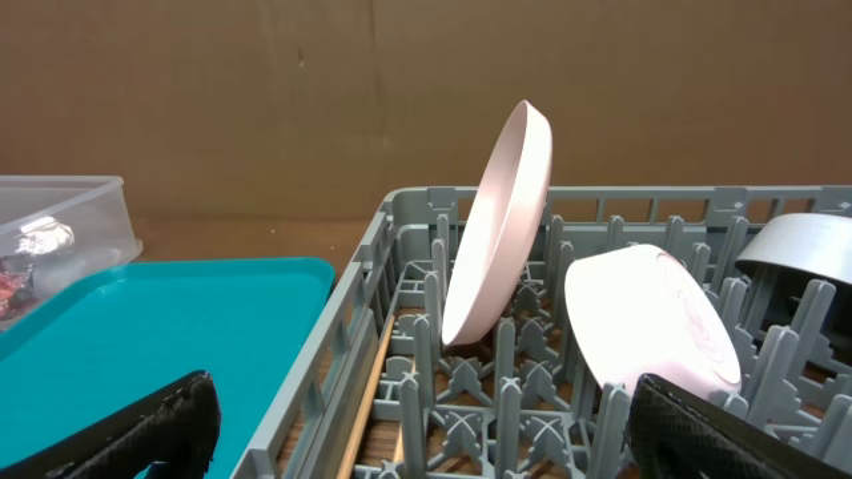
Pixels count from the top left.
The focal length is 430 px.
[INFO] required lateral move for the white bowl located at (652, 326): Right
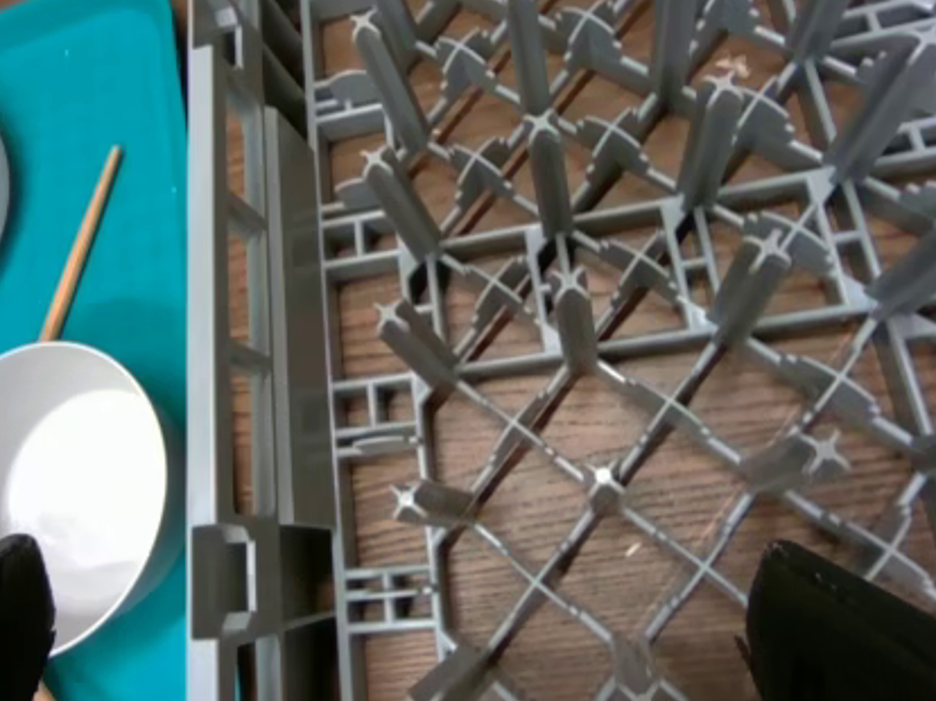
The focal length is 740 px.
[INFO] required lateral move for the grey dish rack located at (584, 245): Right
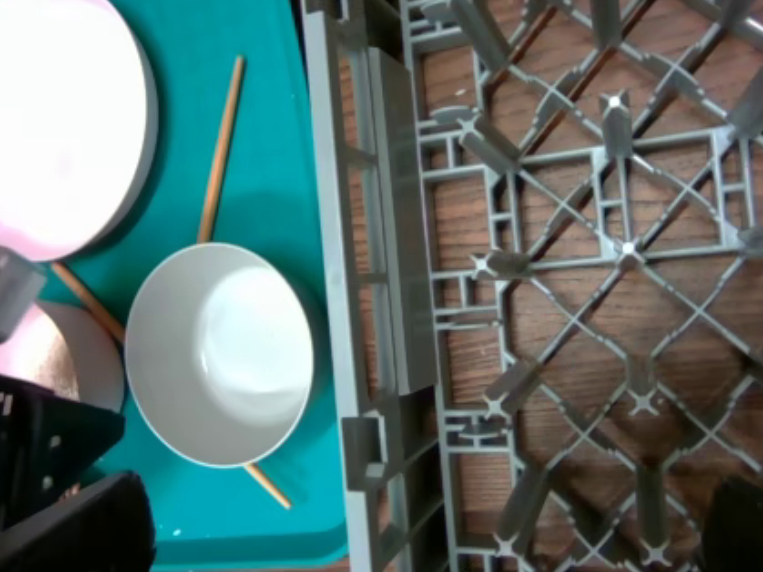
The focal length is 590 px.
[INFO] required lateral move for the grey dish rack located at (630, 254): Right
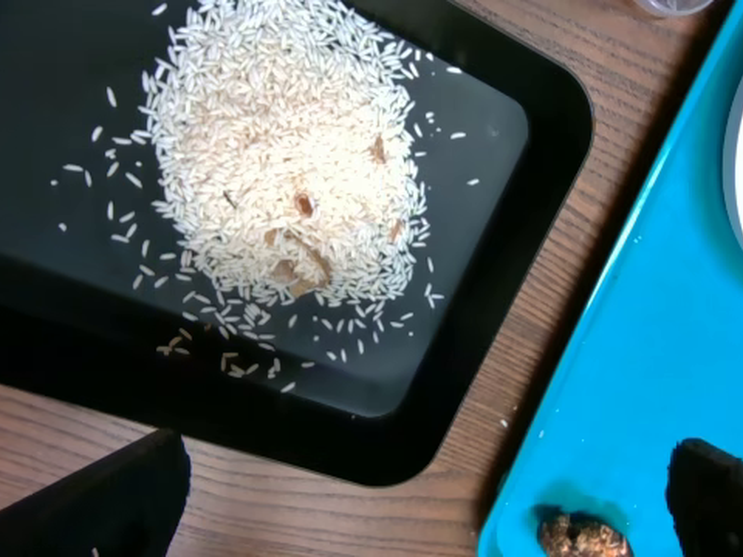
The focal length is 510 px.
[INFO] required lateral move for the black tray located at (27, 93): Left
